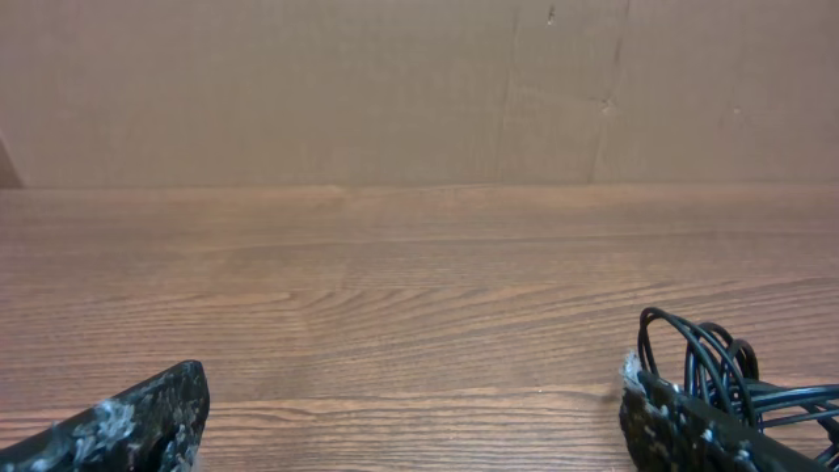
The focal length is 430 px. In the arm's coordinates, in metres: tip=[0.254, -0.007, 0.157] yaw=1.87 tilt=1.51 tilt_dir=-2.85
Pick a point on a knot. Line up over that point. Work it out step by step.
Knot: pixel (713, 361)
Where the gripper would land: below the image
Gap right in the image ≈ 0.163 m
Gap up in the image ≈ 0.100 m
Image right, in the arm's axes = (cos(yaw), sin(yaw)) = (cos(1.87), sin(1.87)) = (-0.295, 0.956)
Image up, in the arm's axes = (-sin(yaw), cos(yaw)) = (-0.956, -0.295)
Move = gap right · image right + gap up · image up = 0.163 · (-0.295, 0.956) + 0.100 · (-0.956, -0.295) = (-0.144, 0.126) m
Target = tip + move = (0.254, -0.007) + (-0.144, 0.126) = (0.110, 0.119) m
Length of the move = √((-0.144)² + 0.126²) = 0.191 m
Lined up to begin with (within 0.02 m)? 0.191 ≥ 0.02, so no
